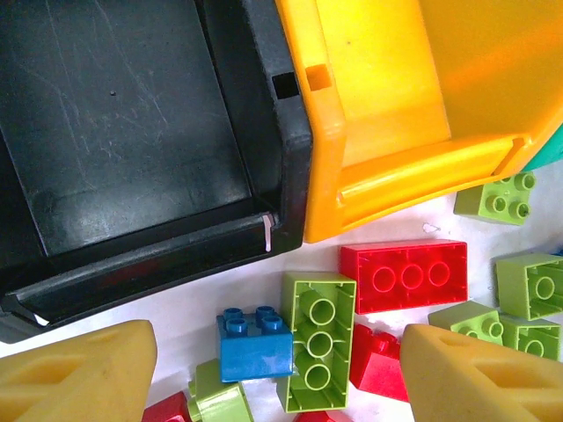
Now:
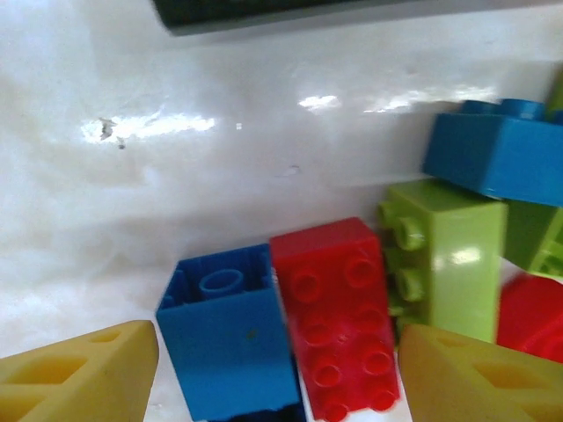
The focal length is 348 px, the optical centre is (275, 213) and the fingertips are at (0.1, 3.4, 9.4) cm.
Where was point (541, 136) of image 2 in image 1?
[250, 344]
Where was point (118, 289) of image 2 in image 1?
out of view
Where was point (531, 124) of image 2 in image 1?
[238, 340]
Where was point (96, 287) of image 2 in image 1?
out of view
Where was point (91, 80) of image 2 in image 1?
out of view
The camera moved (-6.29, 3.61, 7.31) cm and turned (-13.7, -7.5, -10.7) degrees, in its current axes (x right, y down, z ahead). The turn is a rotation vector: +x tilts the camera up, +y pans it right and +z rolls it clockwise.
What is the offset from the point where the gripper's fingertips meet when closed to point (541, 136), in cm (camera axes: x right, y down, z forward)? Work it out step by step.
Same point in image 1: (250, 344)
Lens distortion: small
Without the rotation = (250, 344) rotated by (13.7, 7.5, 10.7) degrees = (281, 253)
Disparity in x = 281 - 541 = -260 px
Pixels from centre = 281 - 275 = 6 px
Depth = (focal length * move right - pixels from centre * move ahead) / disparity = (348 * (-6.29) - 6 * 7.31) / (-260) = (-2188.92 - 43.86) / (-260) = -2232.78 / (-260) = 8.6 cm
Right of the camera = (x - centre x) * depth / focal length = (541 - 275) * 8.6 / 348 = 6.6 cm
Down from the camera = (y - centre y) * depth / focal length = (136 - 213) * 8.6 / 348 = -1.9 cm
Offset = (right, down, depth) - fingertips = (6.6, -1.9, 8.6) - (0.1, 3.4, 9.4) = (6.5, -5.3, -0.8) cm
Between the fingers? no
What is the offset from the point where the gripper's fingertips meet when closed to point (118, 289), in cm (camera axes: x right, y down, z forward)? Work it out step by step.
Same point in image 1: out of view, so can't triangulate
Estimated depth ~ 11.9 cm
Right of the camera = (x - centre x) * depth / focal length = (118 - 275) * 11.9 / 348 = -5.4 cm
Down from the camera = (y - centre y) * depth / focal length = (289 - 213) * 11.9 / 348 = 2.6 cm
Offset = (right, down, depth) - fingertips = (-5.4, 2.6, 11.9) - (0.1, 3.4, 9.4) = (-5.5, -0.8, 2.5) cm
Between the fingers? no
